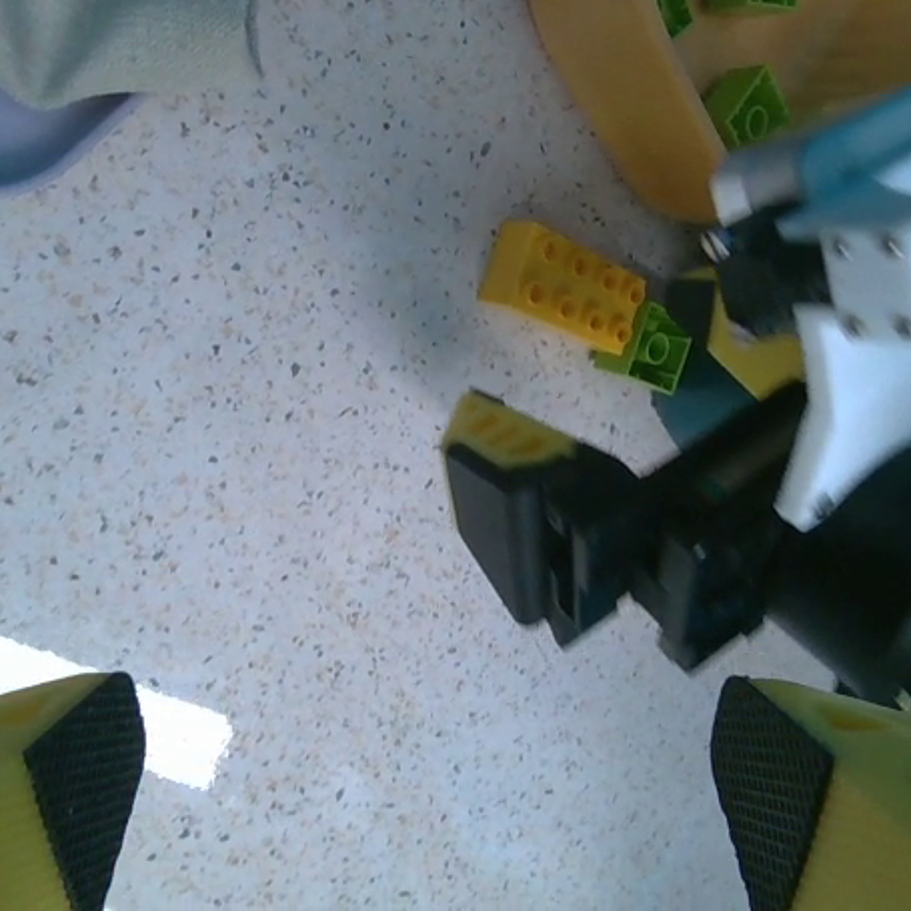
Operator: To centre the green lego located at (653, 359) in a zoomed-in view, which direction should the image itself be dragged, right or left?
Robot: left
Operator: With the gripper at the image centre, which of its sides is more likely to bump the green lego located at (653, 359), left or right?
Robot: right
